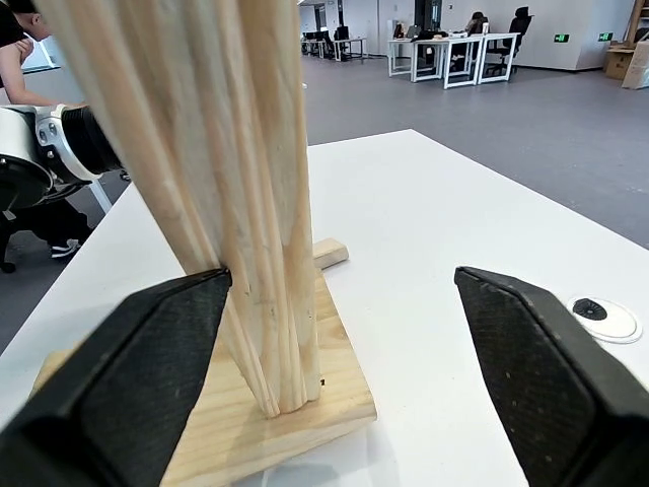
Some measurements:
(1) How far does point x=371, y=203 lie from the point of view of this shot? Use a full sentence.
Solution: Point x=371, y=203 is at a depth of 0.534 metres.
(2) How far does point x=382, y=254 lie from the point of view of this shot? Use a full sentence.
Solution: Point x=382, y=254 is at a depth of 0.405 metres.
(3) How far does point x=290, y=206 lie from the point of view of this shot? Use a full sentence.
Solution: Point x=290, y=206 is at a depth of 0.104 metres.
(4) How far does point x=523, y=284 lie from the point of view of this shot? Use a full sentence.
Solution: Point x=523, y=284 is at a depth of 0.075 metres.
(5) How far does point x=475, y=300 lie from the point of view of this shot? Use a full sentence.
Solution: Point x=475, y=300 is at a depth of 0.090 metres.
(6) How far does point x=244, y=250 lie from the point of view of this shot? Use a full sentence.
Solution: Point x=244, y=250 is at a depth of 0.105 metres.
